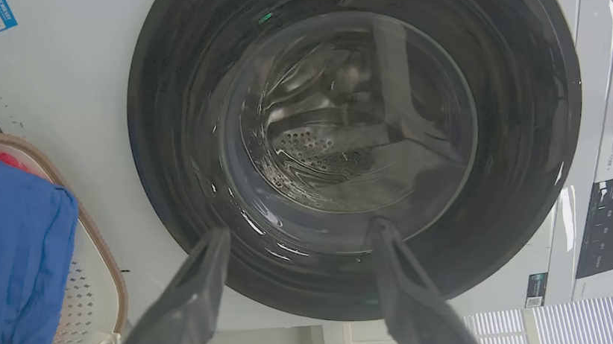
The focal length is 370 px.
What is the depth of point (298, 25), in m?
0.391
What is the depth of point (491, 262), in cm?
45.1
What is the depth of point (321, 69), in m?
0.436
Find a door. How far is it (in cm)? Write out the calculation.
Pixel: (165, 108)
Edge pixels: (130, 139), (576, 139)
Size in the image = 576 - 130 = 446 px
True size: about 49.1 cm
Depth = focal length * true size / size in the image = 370 * 49.1 / 446 = 40.7 cm
